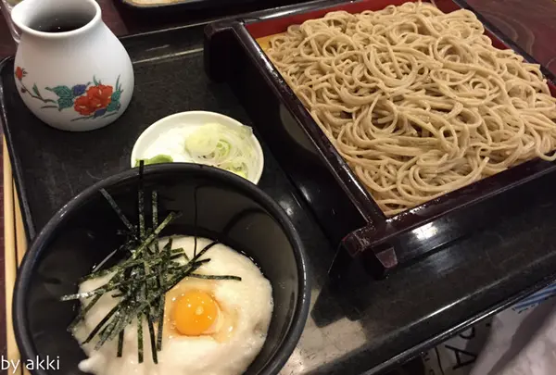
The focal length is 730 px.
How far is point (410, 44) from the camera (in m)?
0.545
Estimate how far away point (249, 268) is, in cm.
40.1
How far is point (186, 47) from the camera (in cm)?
57.2
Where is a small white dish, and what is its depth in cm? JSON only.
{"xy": [177, 135], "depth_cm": 50.7}
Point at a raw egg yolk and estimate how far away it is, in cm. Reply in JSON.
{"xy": [195, 313], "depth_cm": 37.6}
